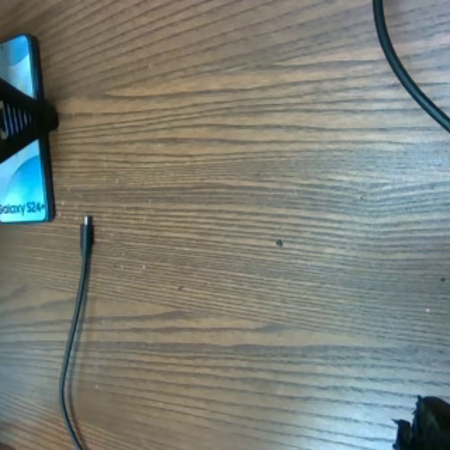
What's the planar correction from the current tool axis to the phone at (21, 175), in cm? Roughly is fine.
15 cm to the left; 3 cm down

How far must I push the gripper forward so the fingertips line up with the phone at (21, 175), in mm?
approx. 318 mm

